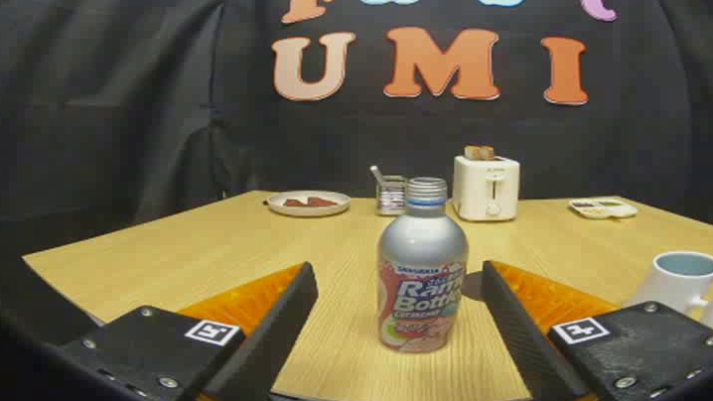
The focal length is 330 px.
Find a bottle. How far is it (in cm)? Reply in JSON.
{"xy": [422, 268], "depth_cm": 20.0}
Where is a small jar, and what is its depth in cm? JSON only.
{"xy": [391, 194], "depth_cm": 69.0}
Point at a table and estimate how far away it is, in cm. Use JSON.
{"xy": [223, 251], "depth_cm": 43.5}
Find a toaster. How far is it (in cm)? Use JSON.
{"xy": [487, 187], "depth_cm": 62.3}
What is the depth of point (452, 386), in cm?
16.5
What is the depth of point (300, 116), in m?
0.934
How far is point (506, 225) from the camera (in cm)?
59.7
